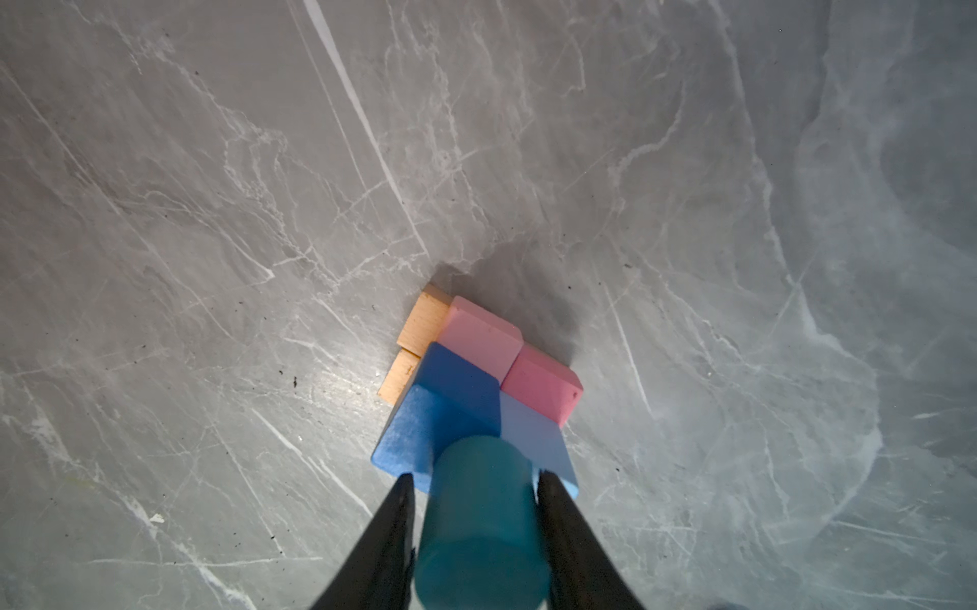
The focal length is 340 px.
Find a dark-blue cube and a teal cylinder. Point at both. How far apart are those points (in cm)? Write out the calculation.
Dark-blue cube: pixel (446, 409), depth ≈ 9.9 cm
Teal cylinder: pixel (480, 568), depth ≈ 7.3 cm
Gap across the image ≈ 2.6 cm
Depth gap = 9.9 - 7.3 = 2.6 cm
Straight-line distance = √(gap across the image² + depth gap²) = √(2.6² + 2.6²) = 3.7 cm
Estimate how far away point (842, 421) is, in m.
0.16
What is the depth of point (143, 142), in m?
0.14
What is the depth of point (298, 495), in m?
0.18
